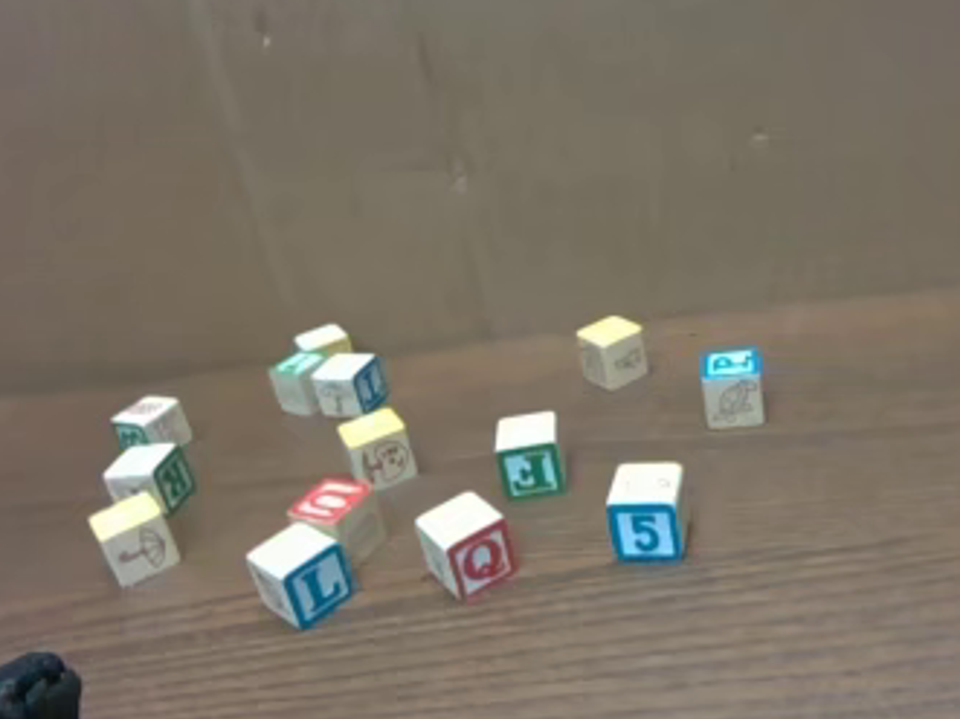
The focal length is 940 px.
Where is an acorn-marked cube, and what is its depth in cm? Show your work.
Pixel: (462, 532)
Opposite edges: (445, 502), (488, 588)
Size in pixels = √((488 - 445)² + (588 - 502)²) = 96 px
Real size ≈ 4.1 cm
Depth = focal length · real size / size in pixels = 940 · 4.1 / 96 = 40.1 cm
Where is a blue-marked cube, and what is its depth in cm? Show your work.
Pixel: (651, 482)
Opposite edges: (648, 465), (648, 560)
Size in pixels = 560 - 465 = 95 px
Real size ≈ 4.1 cm
Depth = focal length · real size / size in pixels = 940 · 4.1 / 95 = 40.6 cm
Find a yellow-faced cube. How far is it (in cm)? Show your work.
Pixel: (372, 436)
Opposite edges: (368, 416), (389, 485)
Size in pixels = √((389 - 368)² + (485 - 416)²) = 72 px
Real size ≈ 3.8 cm
Depth = focal length · real size / size in pixels = 940 · 3.8 / 72 = 49.6 cm
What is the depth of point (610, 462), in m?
0.48
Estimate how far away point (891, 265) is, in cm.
59.7
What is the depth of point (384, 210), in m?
0.63
